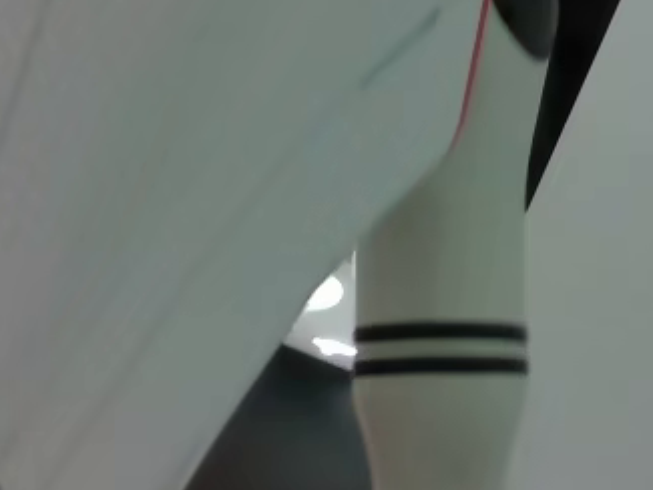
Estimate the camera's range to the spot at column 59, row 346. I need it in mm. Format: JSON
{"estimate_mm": 231}
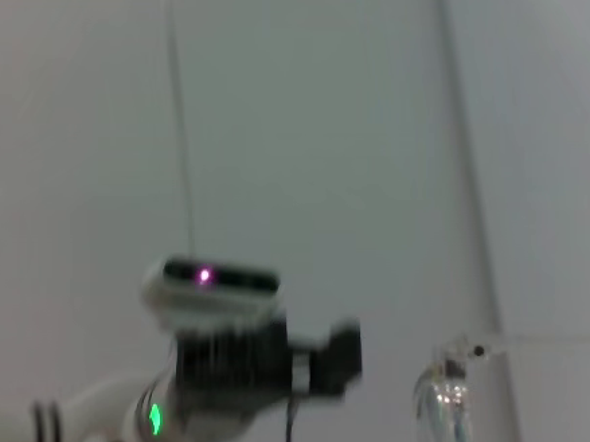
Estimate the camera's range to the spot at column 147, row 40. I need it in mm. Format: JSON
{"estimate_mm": 865}
